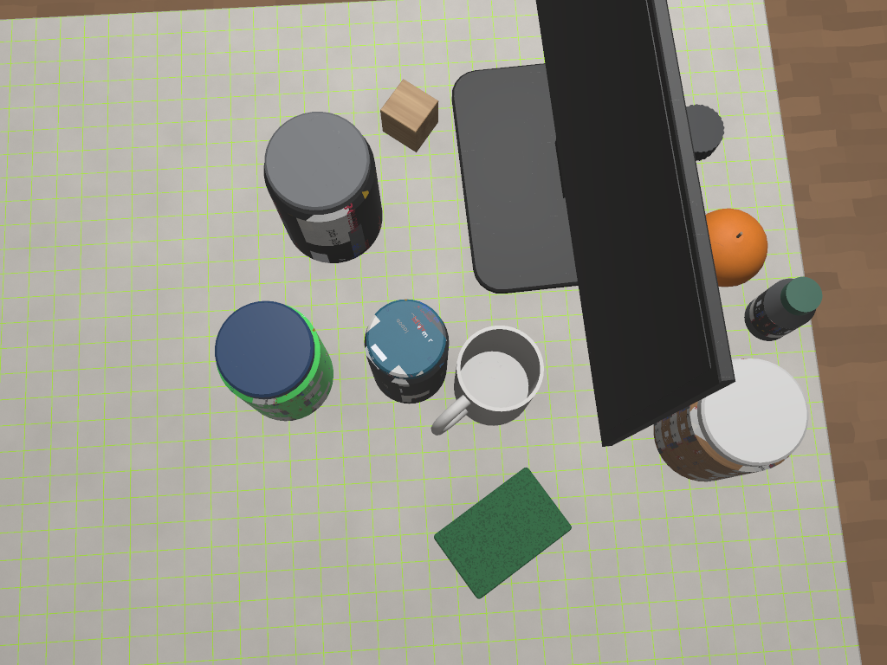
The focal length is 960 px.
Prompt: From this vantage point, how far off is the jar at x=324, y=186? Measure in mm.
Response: roughly 748mm

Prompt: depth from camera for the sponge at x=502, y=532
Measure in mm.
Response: roughly 797mm

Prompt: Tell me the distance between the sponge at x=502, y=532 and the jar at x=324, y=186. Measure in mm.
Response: roughly 318mm

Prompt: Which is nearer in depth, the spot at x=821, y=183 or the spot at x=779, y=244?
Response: the spot at x=779, y=244

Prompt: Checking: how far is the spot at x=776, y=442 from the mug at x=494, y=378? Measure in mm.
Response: roughly 255mm

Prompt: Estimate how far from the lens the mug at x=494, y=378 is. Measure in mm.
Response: roughly 858mm

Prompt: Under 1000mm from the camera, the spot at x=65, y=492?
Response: yes

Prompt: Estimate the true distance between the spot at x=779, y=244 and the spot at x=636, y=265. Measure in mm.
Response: roughly 353mm

